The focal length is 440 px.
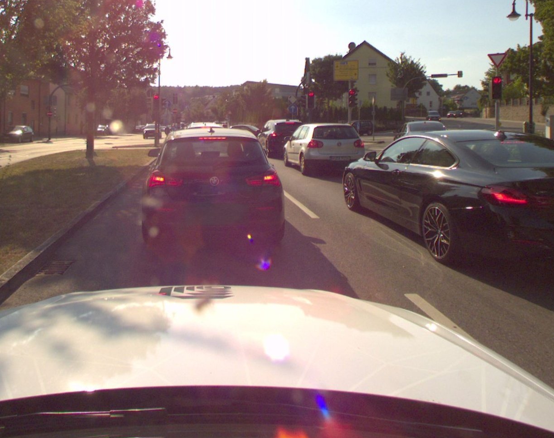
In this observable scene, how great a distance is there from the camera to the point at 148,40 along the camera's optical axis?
14770 millimetres

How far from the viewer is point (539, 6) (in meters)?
16.1

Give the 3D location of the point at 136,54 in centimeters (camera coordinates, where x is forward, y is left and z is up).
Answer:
(1694, 592, 671)

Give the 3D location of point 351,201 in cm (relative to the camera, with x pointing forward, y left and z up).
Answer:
(799, -117, 34)

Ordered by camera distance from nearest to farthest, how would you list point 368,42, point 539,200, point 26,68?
1. point 539,200
2. point 26,68
3. point 368,42

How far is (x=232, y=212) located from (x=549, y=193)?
2.90 metres

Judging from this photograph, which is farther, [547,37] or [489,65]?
[489,65]

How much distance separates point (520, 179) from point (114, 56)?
41.7ft

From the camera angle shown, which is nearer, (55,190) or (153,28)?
(55,190)

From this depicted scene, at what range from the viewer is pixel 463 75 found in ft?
173

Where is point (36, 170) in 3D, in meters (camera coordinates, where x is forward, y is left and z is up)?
(12.35, 7.34, 1.31)

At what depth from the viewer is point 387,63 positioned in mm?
68924

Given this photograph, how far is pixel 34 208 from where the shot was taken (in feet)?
22.0

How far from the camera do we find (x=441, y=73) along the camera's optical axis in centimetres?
5336

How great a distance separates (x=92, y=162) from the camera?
14950 millimetres

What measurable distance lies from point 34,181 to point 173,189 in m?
6.82

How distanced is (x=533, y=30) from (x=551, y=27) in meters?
6.46

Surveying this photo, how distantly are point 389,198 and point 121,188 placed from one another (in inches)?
213

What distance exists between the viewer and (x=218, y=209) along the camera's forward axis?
490cm

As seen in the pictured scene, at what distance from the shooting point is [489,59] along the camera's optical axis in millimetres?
23500

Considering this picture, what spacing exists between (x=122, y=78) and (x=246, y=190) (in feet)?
48.2

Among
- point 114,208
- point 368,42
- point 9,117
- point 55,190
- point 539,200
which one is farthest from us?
point 368,42
